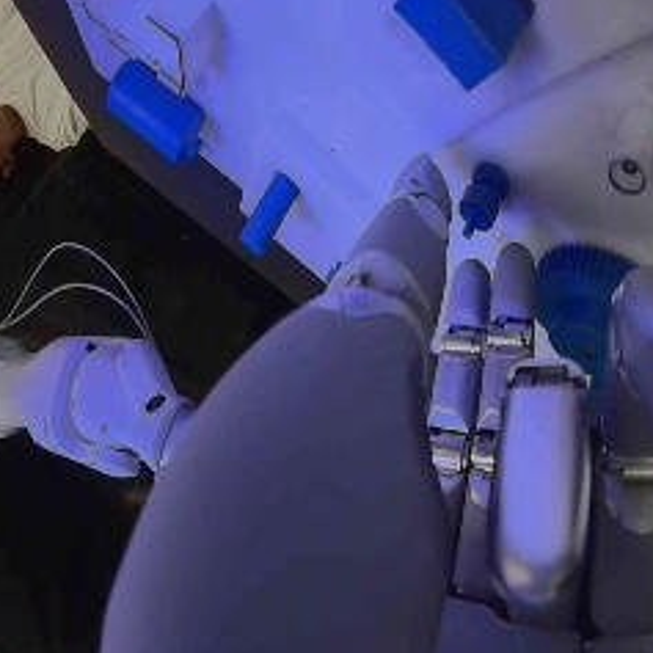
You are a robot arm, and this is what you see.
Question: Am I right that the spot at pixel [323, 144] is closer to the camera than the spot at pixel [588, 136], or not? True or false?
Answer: false

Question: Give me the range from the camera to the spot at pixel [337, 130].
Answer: The camera is 15.6 centimeters from the spot at pixel [337, 130].

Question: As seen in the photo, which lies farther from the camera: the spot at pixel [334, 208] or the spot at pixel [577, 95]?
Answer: The spot at pixel [334, 208], it's more distant.

